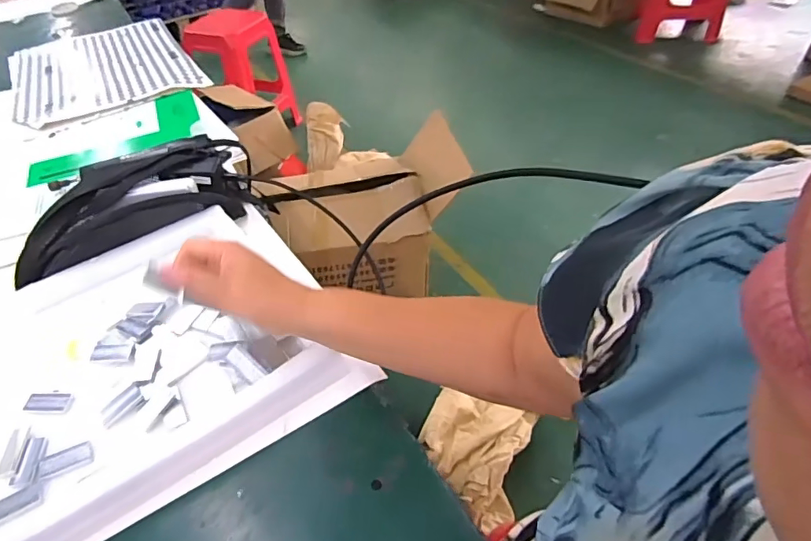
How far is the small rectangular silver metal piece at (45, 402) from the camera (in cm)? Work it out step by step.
Edges: (25, 402), (73, 402)
Real span ≈ 4.5 cm
Apparent span = 73 - 25 = 48 px
Focal length ≈ 500 px
Distance = focal length × real span / apparent span = 500 × 4.5 / 48 = 46.9 cm
